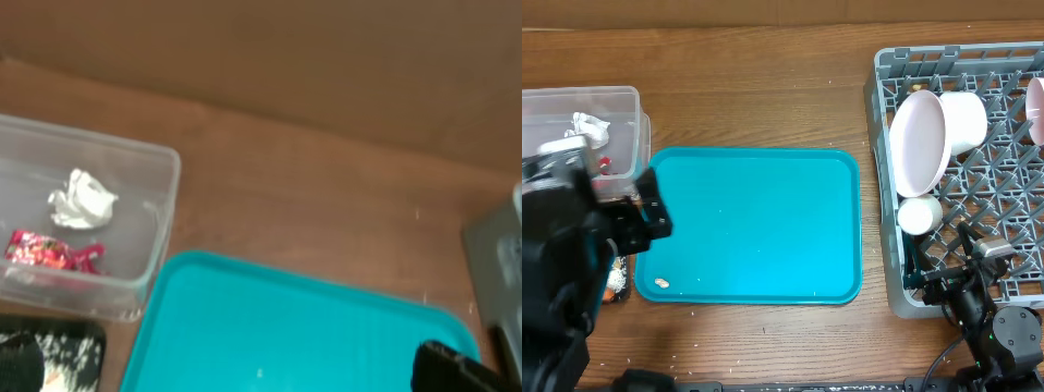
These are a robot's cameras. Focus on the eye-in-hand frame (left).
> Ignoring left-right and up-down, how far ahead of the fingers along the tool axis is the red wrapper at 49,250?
Approx. 33.1cm
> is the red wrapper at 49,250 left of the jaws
Yep
